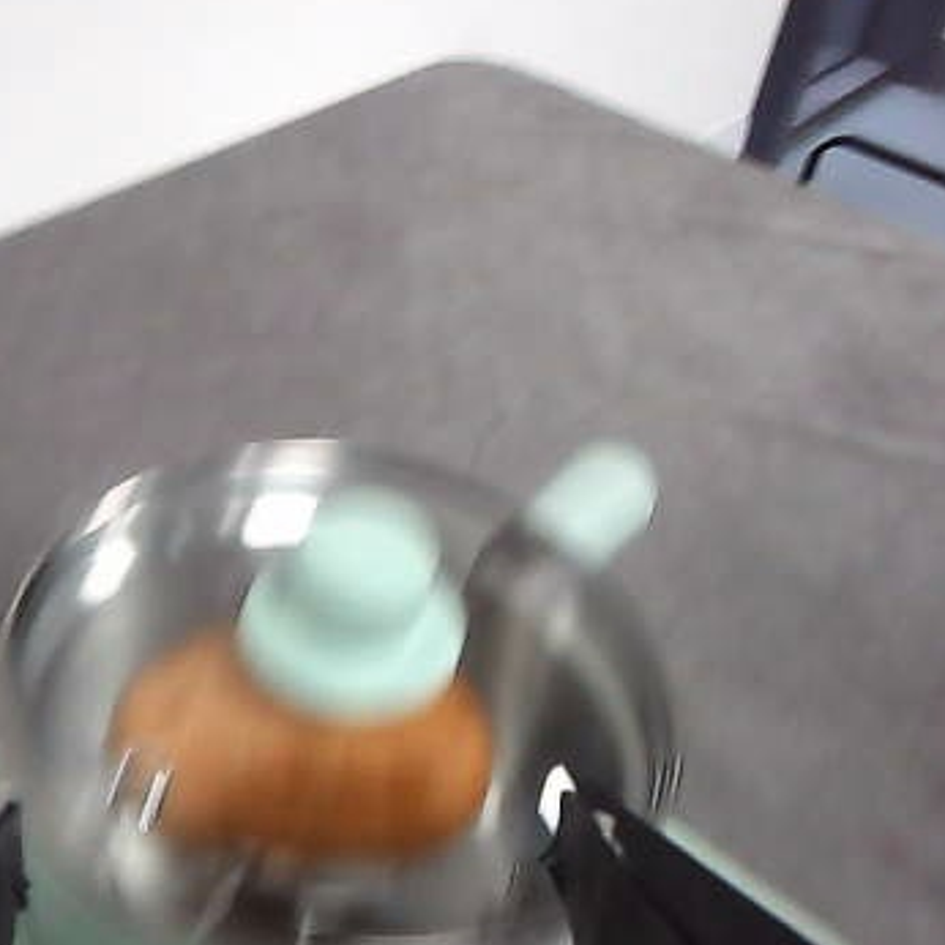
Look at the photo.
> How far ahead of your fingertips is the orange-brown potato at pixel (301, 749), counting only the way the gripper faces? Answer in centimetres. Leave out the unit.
13.3
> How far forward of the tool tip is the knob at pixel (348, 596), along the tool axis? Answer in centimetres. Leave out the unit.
13.0
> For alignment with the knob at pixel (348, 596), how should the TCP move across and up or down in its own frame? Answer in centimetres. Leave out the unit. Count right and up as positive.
[1.0, -3.1]
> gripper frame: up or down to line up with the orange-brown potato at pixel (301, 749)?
down
